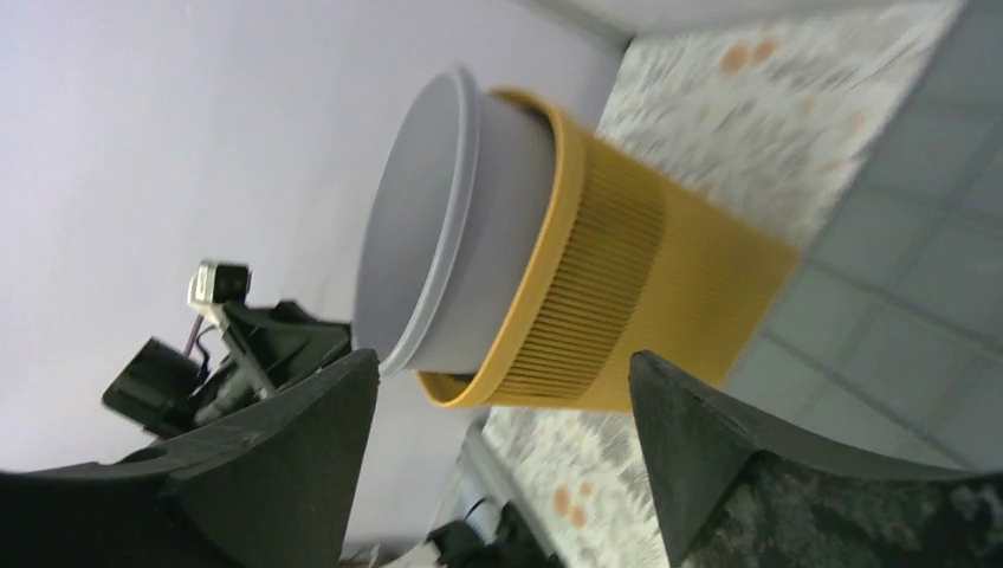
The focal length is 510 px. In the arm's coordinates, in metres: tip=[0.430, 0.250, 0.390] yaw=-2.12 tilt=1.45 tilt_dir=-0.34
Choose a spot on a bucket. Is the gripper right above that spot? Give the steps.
Bucket: pixel (458, 213)
Where the gripper would land: (894, 426)
Error right in the picture: about -0.108 m
Error up in the picture: about 0.125 m
Picture right, in the arm's axes = (cos(yaw), sin(yaw)) = (cos(-2.12), sin(-2.12)) = (-0.522, -0.853)
Picture up, in the arm's axes = (-sin(yaw), cos(yaw)) = (0.853, -0.522)
Move = error right * picture right + error up * picture up = -0.108 * (-0.522, -0.853) + 0.125 * (0.853, -0.522) = (0.163, 0.027) m
Goal = tip + move = (0.430, 0.250) + (0.163, 0.027) = (0.593, 0.277) m
Length of the move = sqrt(0.163^2 + 0.027^2) = 0.165 m
Lined up (within 0.02 m)? 0.165 >= 0.02, so no
